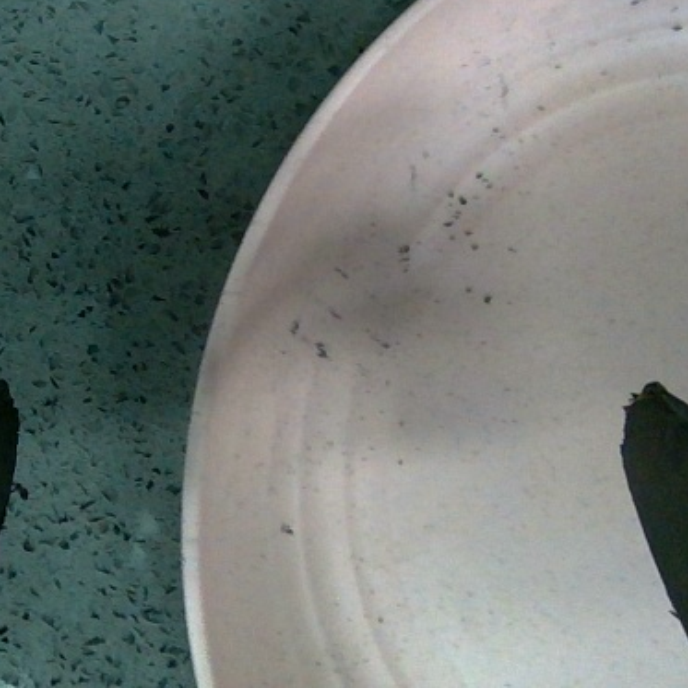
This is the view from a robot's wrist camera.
1. how far left-right is the cream plate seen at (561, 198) relative to the hand
5.3 cm to the right
2. Would the cream plate remain out ahead of the end effector after it moves 10 cm forward? True or false?
false
3. Teleop check: in the wrist view, should I jog up or down to line up with the cream plate, and how far?
0.6 cm up
